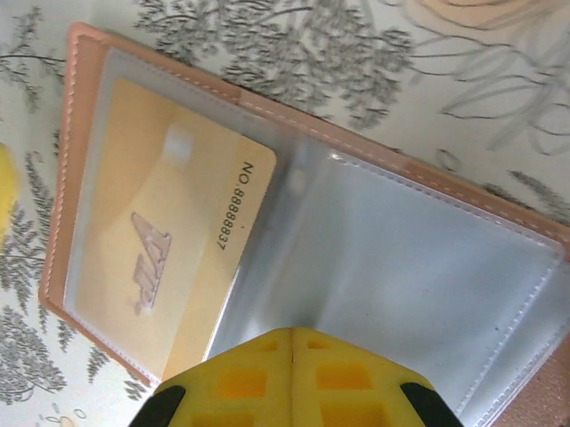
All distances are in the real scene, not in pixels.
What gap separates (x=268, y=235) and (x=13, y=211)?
11.8 cm

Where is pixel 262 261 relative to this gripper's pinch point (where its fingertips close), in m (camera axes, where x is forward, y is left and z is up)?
(0.005, 0.008, 0.022)

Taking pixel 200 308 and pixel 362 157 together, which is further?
pixel 200 308

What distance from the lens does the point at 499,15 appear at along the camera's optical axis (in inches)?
2.73

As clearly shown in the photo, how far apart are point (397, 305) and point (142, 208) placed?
81mm

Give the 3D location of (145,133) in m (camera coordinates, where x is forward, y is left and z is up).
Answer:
(0.104, 0.043, 0.024)

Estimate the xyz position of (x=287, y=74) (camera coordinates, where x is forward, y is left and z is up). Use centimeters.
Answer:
(8.8, 0.0, 3.5)

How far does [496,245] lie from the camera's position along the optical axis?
0.07 meters

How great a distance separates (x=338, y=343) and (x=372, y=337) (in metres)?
0.02

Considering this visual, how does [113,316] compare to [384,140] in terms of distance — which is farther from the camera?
[113,316]

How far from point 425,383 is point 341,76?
0.07 meters

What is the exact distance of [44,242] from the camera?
0.455 ft

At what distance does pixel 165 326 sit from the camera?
0.384 ft

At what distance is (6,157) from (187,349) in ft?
0.26

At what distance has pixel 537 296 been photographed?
0.245ft

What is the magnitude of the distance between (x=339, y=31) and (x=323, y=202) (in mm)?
41

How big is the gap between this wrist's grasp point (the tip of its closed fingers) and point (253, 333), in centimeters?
1.6

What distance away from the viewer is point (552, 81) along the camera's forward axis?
68 millimetres

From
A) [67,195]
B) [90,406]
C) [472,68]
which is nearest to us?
[472,68]

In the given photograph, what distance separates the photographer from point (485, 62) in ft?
0.24

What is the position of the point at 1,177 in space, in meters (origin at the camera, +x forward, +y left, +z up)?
(0.098, 0.081, 0.010)

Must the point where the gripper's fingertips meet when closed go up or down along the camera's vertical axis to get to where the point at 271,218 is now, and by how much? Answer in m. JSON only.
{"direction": "up", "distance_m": 0.034}

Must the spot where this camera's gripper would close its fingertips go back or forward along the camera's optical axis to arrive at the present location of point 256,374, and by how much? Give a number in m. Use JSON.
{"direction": "back", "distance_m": 0.022}

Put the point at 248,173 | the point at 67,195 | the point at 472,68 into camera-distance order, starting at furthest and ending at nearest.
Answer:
the point at 67,195 → the point at 248,173 → the point at 472,68

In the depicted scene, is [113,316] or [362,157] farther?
[113,316]

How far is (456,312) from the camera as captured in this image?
8.1 cm

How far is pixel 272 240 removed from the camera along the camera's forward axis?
0.10m
